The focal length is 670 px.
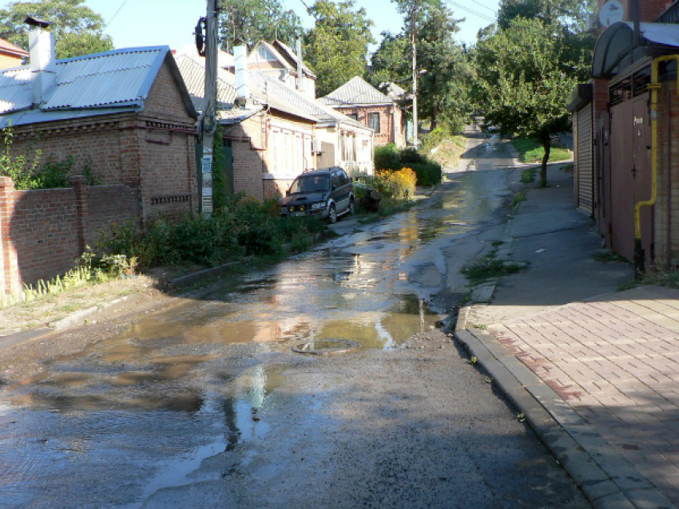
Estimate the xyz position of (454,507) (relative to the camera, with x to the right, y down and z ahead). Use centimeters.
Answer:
(65, 142, 375)

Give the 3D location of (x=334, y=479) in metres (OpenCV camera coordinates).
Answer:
(-0.03, 1.39, 4.13)

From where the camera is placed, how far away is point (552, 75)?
30.3m

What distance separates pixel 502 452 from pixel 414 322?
4.22 meters

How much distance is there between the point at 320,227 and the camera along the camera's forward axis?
793 inches

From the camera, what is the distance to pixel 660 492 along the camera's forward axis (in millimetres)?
3617

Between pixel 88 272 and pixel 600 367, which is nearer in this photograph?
pixel 600 367

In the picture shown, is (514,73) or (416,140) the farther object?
(416,140)

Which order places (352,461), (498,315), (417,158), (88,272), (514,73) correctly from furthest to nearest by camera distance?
(417,158)
(514,73)
(88,272)
(498,315)
(352,461)

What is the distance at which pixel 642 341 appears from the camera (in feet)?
21.5

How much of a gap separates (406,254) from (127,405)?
34.9 feet

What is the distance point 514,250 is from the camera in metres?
14.0

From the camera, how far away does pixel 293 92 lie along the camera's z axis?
3744cm

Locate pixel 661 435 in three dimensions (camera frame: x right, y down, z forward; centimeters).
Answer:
(210, 118, 437)

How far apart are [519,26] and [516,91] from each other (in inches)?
150

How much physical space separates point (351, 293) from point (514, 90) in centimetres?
2279

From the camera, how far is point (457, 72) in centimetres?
5991

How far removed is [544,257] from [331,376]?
7.57 m

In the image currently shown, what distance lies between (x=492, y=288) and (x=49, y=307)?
6.50m

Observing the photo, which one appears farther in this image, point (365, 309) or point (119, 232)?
point (119, 232)

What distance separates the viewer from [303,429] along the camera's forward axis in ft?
16.4

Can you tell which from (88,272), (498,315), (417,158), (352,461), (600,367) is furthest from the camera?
(417,158)

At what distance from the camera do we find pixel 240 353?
24.1 feet
